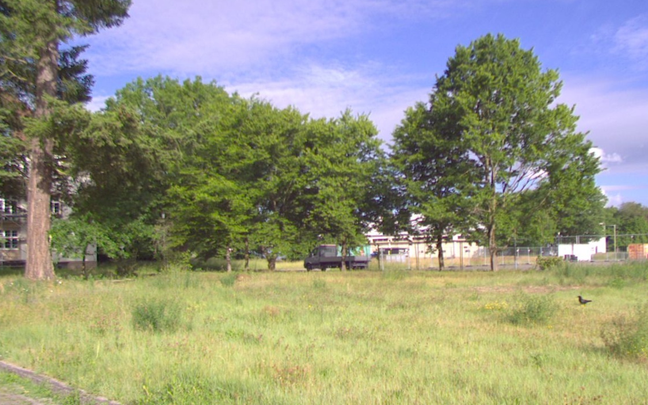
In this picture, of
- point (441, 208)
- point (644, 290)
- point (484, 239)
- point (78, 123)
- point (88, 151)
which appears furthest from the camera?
point (484, 239)

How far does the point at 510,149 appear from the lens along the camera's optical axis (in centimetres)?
2841

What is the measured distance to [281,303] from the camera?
14.9m

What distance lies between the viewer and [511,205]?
979 inches

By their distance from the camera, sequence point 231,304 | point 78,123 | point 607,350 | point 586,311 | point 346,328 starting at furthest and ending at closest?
point 78,123 > point 231,304 > point 586,311 > point 346,328 > point 607,350

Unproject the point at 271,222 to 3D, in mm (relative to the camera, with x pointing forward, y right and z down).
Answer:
(37353, -3327, 1259)

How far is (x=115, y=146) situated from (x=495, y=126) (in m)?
15.6

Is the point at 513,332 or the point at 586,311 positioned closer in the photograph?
the point at 513,332

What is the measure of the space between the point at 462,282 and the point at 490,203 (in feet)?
14.4

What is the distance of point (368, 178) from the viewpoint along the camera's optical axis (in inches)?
1310

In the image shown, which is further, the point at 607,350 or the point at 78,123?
the point at 78,123

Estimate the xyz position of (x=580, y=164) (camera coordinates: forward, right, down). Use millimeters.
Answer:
(25884, 11669, -1656)

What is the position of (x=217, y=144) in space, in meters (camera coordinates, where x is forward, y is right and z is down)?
(35.53, -6.42, -3.40)

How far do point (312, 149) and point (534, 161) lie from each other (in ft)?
49.5

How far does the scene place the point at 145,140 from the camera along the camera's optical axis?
2363 cm

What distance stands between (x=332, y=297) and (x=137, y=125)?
29.5ft

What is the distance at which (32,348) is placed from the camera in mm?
8812

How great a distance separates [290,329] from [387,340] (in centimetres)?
195

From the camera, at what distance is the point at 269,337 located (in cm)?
923

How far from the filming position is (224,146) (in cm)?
3639

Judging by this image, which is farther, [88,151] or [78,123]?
[88,151]

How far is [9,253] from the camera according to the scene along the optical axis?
55372 millimetres

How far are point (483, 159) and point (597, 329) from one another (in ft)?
63.8
